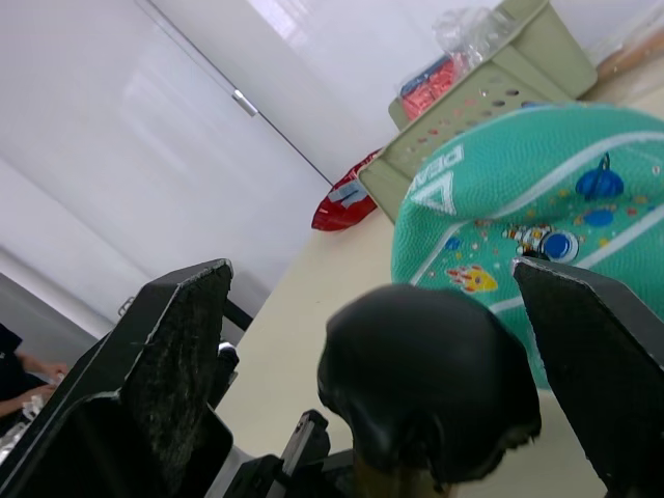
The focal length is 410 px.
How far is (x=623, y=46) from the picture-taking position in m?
0.443

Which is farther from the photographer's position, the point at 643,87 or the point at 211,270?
the point at 643,87

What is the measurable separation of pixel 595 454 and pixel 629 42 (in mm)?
534

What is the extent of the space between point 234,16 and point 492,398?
40.67 inches

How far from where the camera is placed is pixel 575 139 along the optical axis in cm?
18.3

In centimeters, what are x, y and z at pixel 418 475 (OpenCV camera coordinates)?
(1.5, 3.9, 6.8)

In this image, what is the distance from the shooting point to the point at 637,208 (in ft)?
0.568

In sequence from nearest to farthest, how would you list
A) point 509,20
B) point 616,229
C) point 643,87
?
point 616,229 → point 643,87 → point 509,20

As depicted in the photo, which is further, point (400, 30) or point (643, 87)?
point (400, 30)

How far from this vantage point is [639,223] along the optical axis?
0.565 feet

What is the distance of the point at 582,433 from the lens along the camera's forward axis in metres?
0.074

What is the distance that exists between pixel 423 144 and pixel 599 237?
0.364 meters

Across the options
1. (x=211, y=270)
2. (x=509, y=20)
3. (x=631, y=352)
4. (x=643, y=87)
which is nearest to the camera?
(x=631, y=352)

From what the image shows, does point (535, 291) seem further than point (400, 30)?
No

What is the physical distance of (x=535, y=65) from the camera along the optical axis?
433 millimetres

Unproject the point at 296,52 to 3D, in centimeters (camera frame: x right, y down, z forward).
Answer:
(-7.6, -42.7, 89.3)

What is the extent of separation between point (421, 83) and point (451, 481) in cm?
67.8

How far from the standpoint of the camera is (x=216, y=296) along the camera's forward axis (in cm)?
8.9

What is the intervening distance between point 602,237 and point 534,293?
125 millimetres

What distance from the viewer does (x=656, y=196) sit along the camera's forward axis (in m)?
0.167

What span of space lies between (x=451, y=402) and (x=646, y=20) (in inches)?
22.39

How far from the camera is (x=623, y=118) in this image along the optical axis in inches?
7.24

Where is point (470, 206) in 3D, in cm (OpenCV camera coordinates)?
(7.5, -2.1, 21.6)
